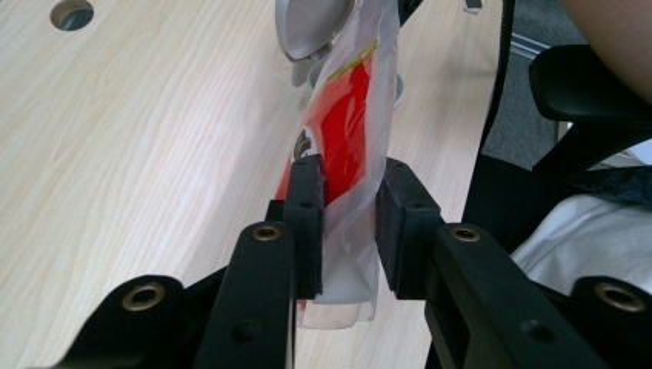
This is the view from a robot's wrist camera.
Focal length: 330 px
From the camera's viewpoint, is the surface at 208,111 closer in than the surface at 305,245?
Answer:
No
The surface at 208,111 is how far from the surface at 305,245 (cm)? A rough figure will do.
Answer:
34
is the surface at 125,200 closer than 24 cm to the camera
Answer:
No
